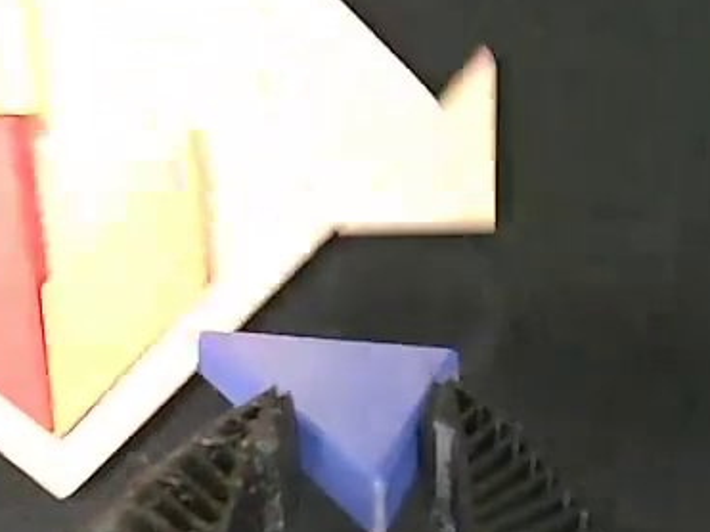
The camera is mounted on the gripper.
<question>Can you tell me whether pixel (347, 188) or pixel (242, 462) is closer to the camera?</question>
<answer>pixel (242, 462)</answer>
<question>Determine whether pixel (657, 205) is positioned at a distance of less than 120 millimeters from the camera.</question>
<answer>no</answer>
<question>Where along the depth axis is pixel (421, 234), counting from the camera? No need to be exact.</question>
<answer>around 200 millimeters</answer>
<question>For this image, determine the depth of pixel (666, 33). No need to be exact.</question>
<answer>around 200 millimeters</answer>
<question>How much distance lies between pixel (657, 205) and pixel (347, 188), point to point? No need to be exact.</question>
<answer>around 76 millimeters</answer>
